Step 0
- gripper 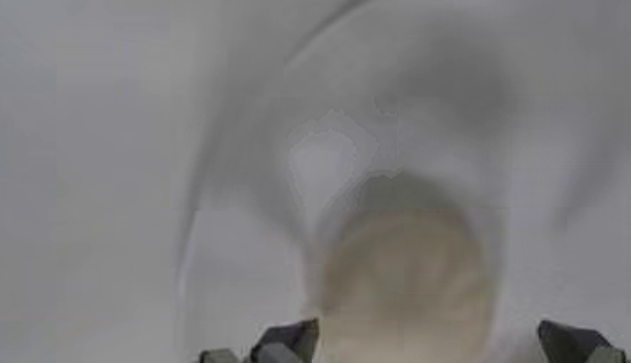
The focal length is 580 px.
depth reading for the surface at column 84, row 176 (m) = 0.27
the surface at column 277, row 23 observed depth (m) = 0.26
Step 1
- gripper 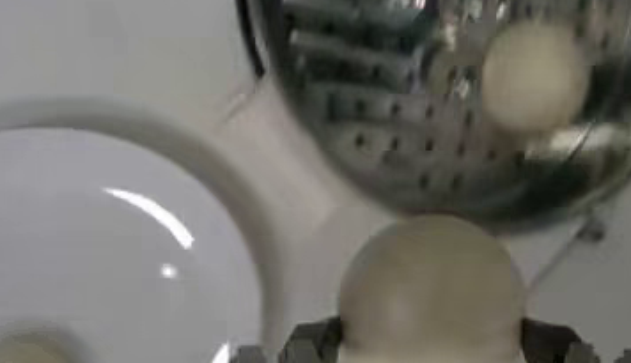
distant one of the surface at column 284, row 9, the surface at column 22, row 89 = surface at column 22, row 89
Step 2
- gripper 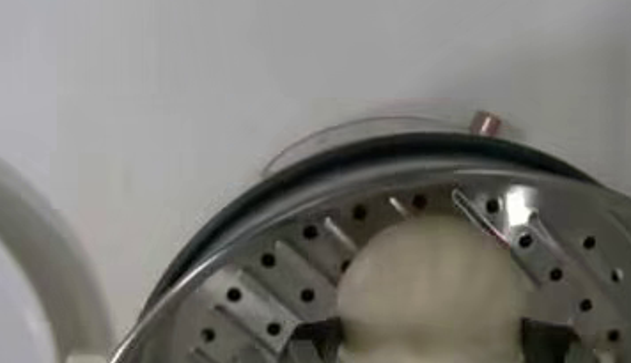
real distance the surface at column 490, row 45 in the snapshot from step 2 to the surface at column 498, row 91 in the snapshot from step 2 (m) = 0.03
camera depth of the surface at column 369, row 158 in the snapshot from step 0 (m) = 0.25
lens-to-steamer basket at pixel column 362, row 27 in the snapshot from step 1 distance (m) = 0.38
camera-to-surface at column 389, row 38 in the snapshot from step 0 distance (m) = 0.25
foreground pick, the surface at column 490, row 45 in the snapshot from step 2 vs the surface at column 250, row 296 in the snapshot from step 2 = surface at column 250, row 296 in the snapshot from step 2
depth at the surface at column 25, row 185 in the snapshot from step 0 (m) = 0.27
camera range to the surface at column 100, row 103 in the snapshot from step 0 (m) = 0.27
